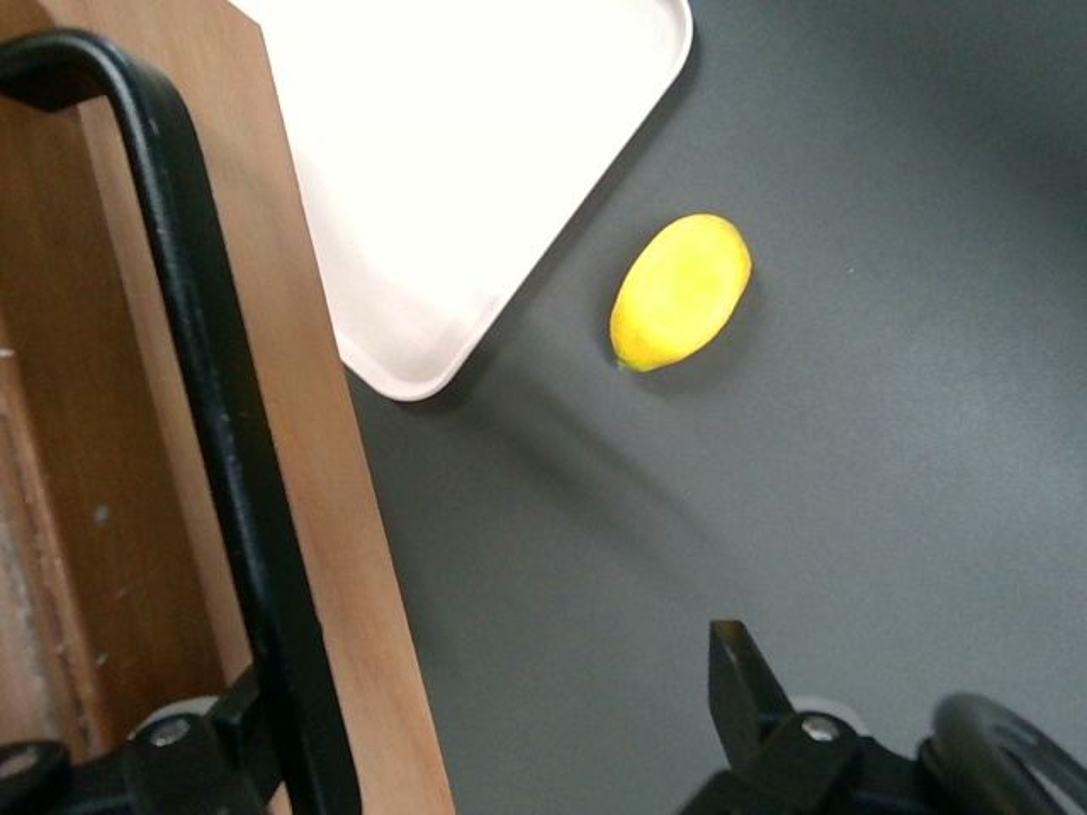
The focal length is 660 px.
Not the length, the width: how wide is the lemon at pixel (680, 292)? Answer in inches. Best guess: 2.2 in.
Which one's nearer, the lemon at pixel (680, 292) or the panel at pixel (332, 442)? It's the panel.
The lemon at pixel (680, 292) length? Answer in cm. It's 8.6 cm long.
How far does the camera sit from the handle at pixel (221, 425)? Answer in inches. Close to 4.2 in.
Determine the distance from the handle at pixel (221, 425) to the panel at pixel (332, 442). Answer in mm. About 82 mm.
